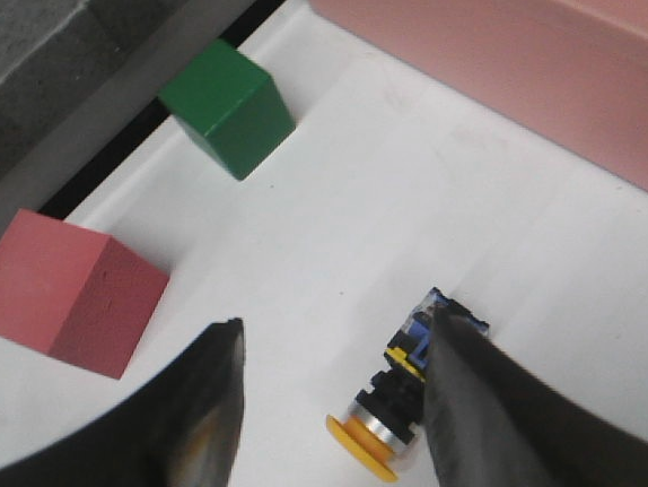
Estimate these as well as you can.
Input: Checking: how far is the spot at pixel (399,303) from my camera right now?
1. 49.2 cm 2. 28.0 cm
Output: 2
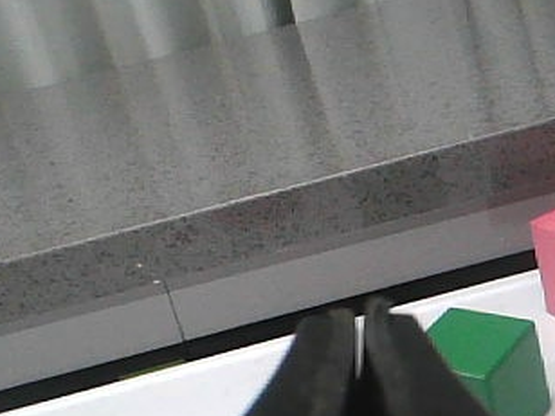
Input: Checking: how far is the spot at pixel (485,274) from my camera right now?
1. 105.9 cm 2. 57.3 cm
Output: 2
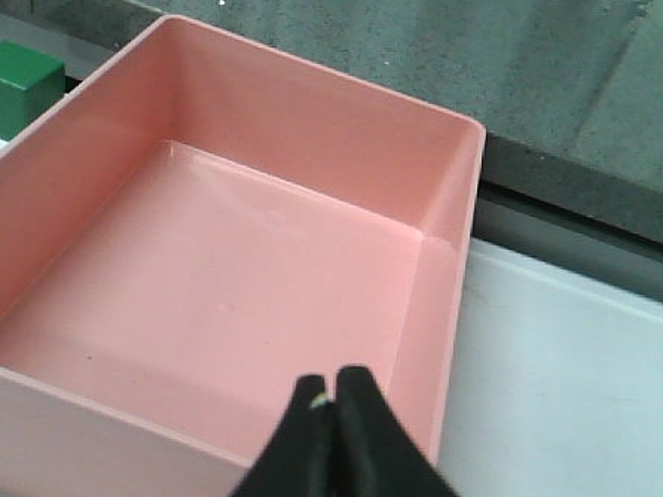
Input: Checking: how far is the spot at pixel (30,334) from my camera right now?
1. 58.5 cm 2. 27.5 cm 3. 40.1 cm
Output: 3
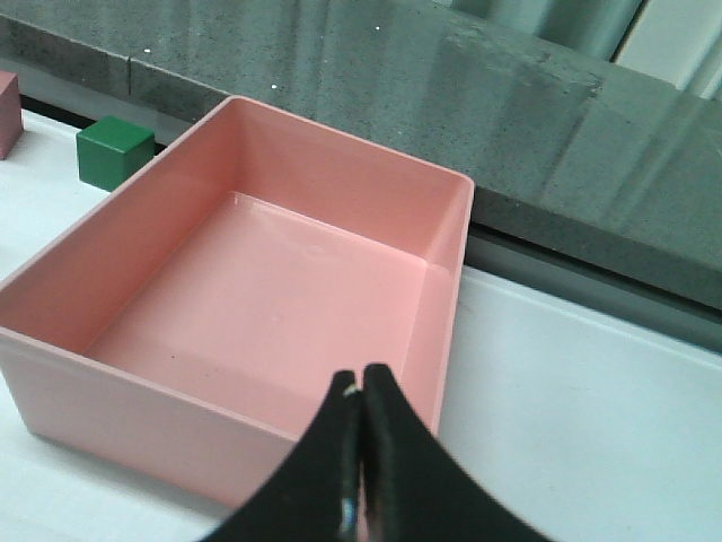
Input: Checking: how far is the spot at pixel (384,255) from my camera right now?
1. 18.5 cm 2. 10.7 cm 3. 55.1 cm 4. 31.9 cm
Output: 3
